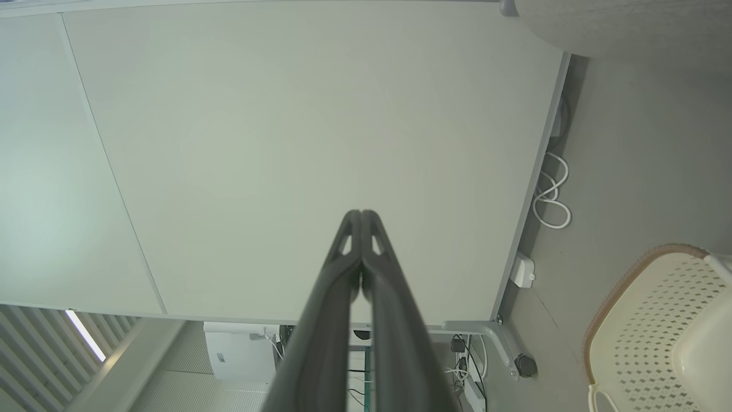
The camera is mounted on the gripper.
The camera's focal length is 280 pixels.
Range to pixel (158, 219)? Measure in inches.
32.6 inches.
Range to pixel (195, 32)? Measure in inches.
23.8 inches.
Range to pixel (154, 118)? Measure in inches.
27.1 inches.
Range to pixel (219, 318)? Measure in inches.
39.9 inches.
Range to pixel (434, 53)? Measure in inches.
24.3 inches.
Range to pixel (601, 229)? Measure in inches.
23.7 inches.
